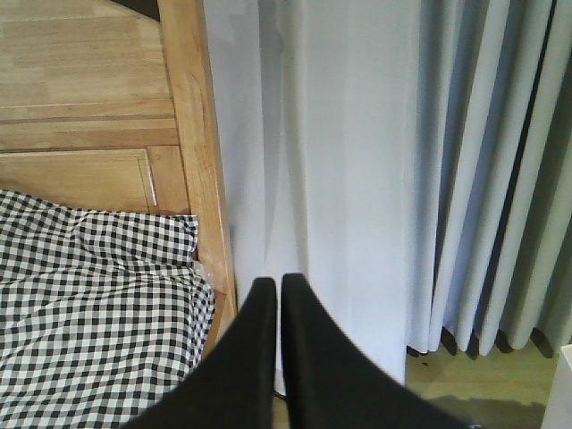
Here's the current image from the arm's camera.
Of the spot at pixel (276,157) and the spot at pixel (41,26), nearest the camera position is the spot at pixel (41,26).
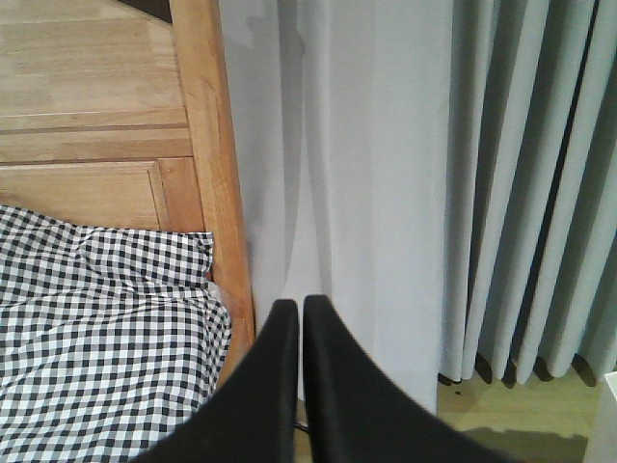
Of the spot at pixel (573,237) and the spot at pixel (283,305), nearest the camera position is the spot at pixel (283,305).
